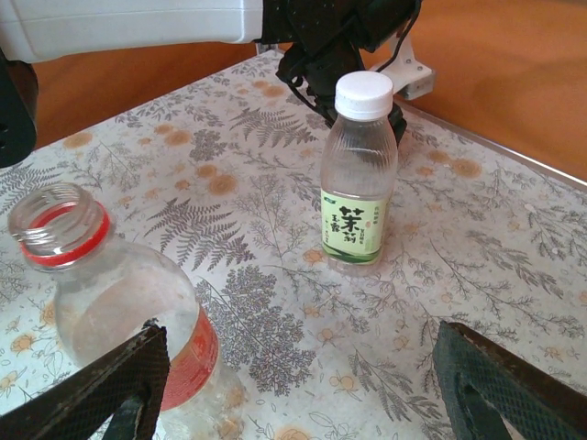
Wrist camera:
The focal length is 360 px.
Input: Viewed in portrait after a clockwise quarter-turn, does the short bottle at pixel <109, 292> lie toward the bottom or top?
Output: Top.
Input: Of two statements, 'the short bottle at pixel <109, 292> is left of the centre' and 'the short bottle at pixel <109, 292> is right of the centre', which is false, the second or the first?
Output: The second.
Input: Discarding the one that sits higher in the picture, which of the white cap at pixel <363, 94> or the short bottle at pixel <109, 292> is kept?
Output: The short bottle.
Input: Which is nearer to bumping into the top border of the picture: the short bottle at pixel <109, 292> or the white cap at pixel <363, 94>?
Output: The white cap.
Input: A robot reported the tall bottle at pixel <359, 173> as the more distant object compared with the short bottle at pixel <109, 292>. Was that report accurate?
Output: Yes.
